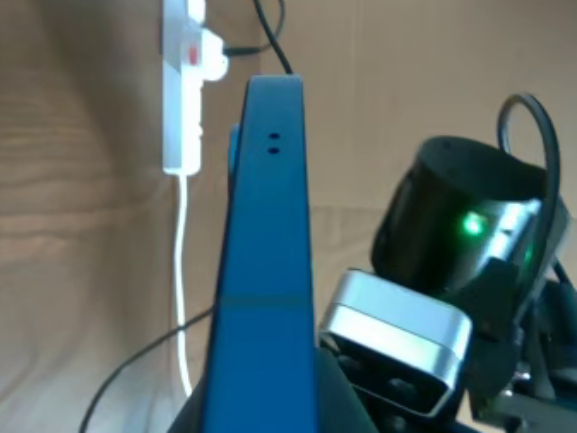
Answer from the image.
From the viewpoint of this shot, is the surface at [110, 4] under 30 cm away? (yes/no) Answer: no
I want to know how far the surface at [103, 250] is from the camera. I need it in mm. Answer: Close to 469 mm.
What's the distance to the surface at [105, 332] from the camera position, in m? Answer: It's roughly 0.482 m from the lens.
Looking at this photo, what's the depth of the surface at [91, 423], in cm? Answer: It's roughly 46.7 cm from the lens.
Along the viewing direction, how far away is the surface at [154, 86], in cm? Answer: Looks like 55.7 cm.
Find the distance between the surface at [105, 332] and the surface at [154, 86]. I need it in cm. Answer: About 24.7 cm, straight-line.
